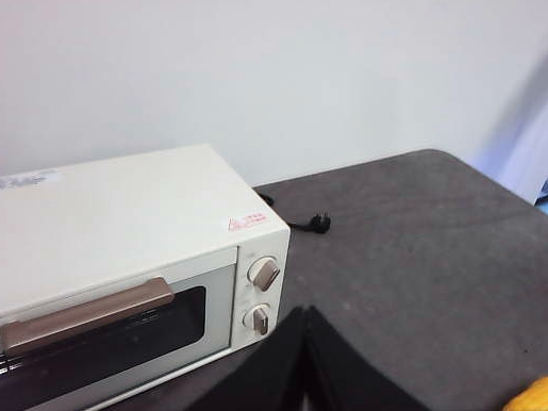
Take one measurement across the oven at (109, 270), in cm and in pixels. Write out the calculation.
True size: about 26.7 cm
Opposite edges: (92, 162), (130, 394)
Size in pixels = sqrt((130 - 92)^2 + (394 - 162)^2) = 235 px
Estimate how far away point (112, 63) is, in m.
0.68
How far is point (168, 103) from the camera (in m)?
0.77
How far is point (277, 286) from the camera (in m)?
0.56
